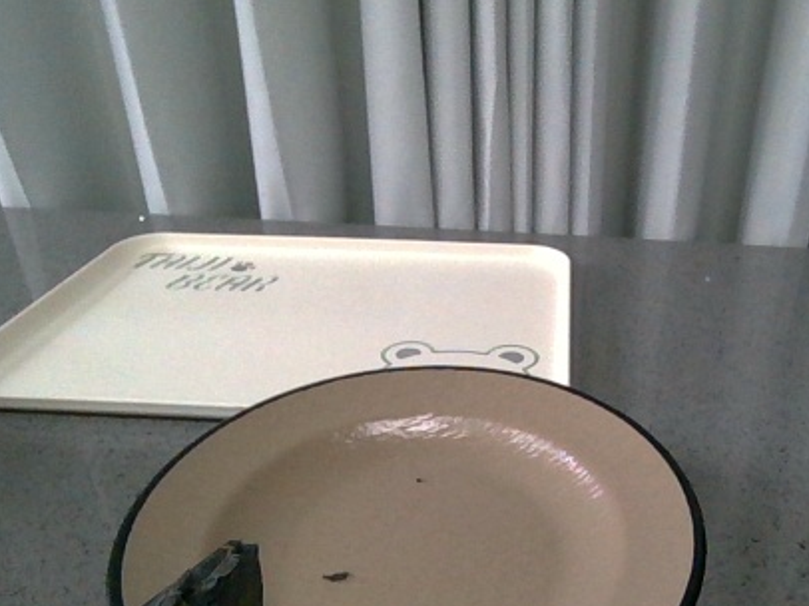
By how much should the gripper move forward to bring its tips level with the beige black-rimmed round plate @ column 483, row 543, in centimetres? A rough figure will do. 19 centimetres.
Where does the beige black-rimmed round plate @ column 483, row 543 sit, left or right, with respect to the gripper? Left.
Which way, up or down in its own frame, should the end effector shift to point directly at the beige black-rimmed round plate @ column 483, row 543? Down.
